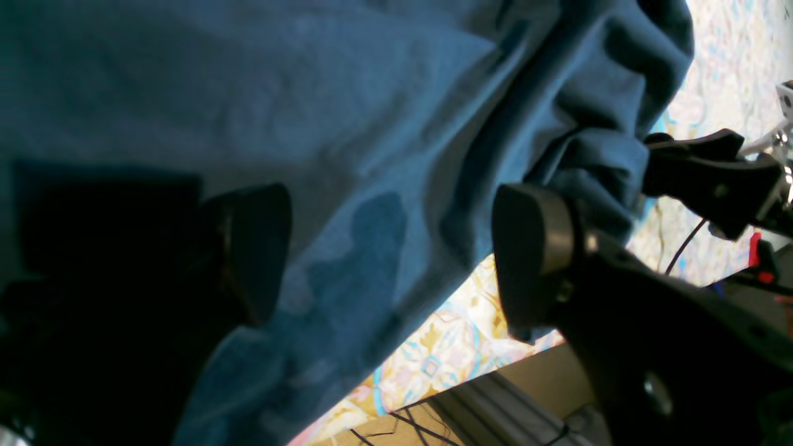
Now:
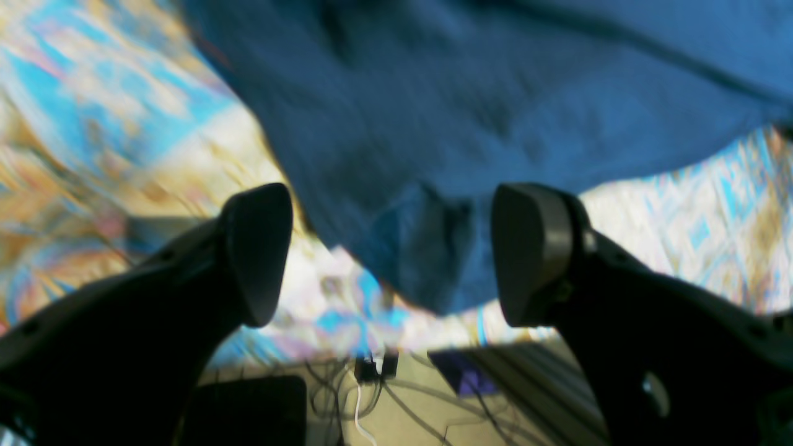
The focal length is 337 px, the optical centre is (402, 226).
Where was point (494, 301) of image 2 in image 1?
[382, 368]
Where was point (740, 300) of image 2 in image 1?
hidden
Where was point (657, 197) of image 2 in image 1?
hidden
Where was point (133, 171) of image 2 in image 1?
out of view
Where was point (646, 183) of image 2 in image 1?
hidden
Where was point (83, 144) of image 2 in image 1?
out of view
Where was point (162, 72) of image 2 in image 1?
out of view
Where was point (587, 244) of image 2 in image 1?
on the gripper
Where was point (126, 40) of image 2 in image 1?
out of view
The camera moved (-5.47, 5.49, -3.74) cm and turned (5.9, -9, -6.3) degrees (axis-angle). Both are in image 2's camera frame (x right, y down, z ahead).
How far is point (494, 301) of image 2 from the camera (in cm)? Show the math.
In image 1: (382, 368)
Lens distortion: small
With the camera's turn undone = (382, 368) rotated by (-5.9, 9, 6.3) degrees = (417, 410)
Shift in y = 410 − 301 = 109 px
Pixels from centre = 410 − 226 = 184 px
Depth = (focal length × move down − pixels from centre × move ahead) ÷ shift = (337 × 5.49 − 184 × (-3.74)) ÷ 109 = (1850.13 − (-688.16)) ÷ 109 = 2538.29 ÷ 109 = 23.3 cm
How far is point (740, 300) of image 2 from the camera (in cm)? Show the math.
In image 1: hidden, so can't triangulate
Depth by eye ≈ 34.2 cm
